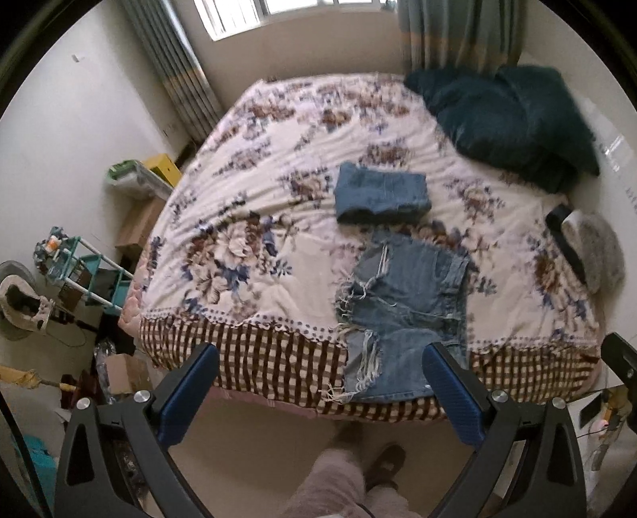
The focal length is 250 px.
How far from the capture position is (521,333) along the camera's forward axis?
0.477 metres

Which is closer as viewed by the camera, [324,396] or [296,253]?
[324,396]

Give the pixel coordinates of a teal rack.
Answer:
(82,272)

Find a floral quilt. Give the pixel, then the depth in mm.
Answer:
(278, 168), 902 mm

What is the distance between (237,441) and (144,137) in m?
2.283

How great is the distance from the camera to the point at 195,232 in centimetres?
81.2

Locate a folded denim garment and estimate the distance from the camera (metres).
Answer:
(380, 194), 0.700 metres

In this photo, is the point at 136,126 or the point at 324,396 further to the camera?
the point at 136,126

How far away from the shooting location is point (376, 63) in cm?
134.3

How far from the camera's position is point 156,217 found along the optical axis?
146.2 cm

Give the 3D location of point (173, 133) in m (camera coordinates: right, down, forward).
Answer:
(-1.371, -1.216, 1.833)

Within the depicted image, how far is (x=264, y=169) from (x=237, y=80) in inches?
57.24

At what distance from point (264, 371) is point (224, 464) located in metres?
0.784

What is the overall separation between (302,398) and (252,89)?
1828 millimetres

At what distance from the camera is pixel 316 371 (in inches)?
20.87

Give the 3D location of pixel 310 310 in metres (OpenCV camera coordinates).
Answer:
(-0.020, 0.129, 0.613)

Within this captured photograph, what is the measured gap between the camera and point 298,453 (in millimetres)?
803

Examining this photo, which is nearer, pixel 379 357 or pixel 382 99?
pixel 379 357

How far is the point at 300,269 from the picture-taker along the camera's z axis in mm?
673

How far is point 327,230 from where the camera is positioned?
2.378 ft
